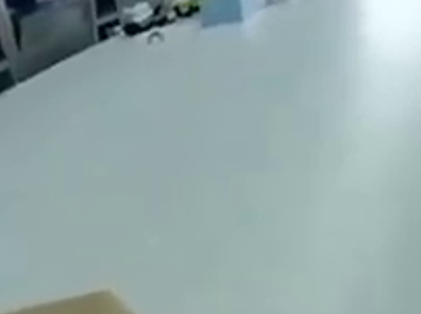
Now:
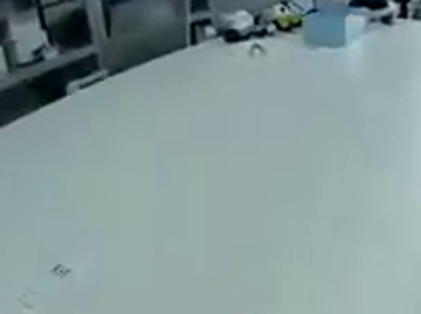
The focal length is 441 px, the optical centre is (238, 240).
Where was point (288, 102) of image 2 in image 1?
[178, 78]
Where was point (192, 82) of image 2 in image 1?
[90, 75]
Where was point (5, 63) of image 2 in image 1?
out of view
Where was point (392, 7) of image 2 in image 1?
out of view
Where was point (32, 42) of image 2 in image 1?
out of view
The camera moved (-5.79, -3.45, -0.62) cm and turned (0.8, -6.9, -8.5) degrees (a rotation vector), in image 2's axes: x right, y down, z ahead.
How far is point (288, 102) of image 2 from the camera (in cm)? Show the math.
Match in image 1: (178, 78)
Lens distortion: too large to triangulate
Depth ≈ 69.0 cm
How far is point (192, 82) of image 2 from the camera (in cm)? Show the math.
Match in image 1: (90, 75)
Lens distortion: too large to triangulate
Depth ≈ 87.8 cm
